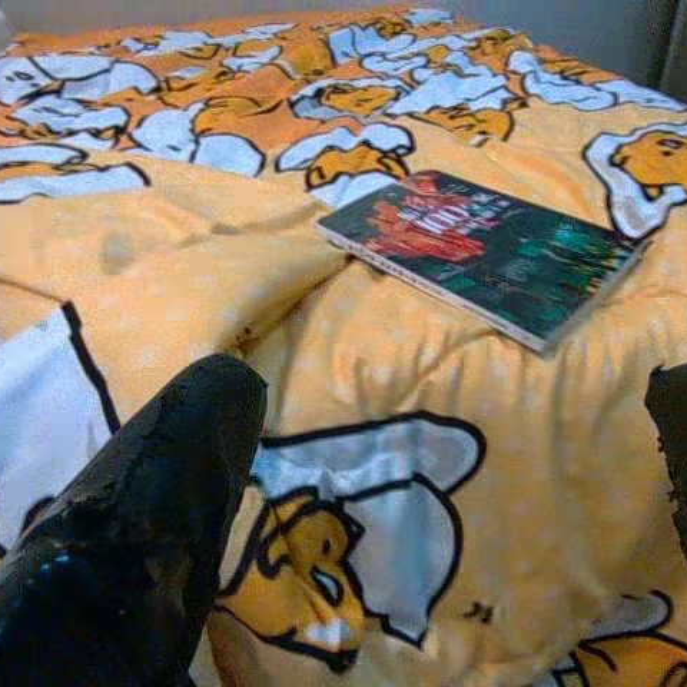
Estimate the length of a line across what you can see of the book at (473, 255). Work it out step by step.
Actual size ≈ 19.6 cm
Edges: (338, 210), (591, 296)
Apparent size = √((591 - 338)² + (296 - 210)²) = 267 px
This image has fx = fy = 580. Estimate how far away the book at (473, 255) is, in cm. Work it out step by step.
Distance from the camera = focal length × actual size / apparent size = 580 × 19.6 / 267 = 42.6 cm
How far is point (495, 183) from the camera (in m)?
0.490
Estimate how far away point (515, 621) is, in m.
0.363
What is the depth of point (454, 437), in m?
0.332
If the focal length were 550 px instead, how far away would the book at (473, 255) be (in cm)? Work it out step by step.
Distance from the camera = focal length × actual size / apparent size = 550 × 19.6 / 267 = 40.4 cm
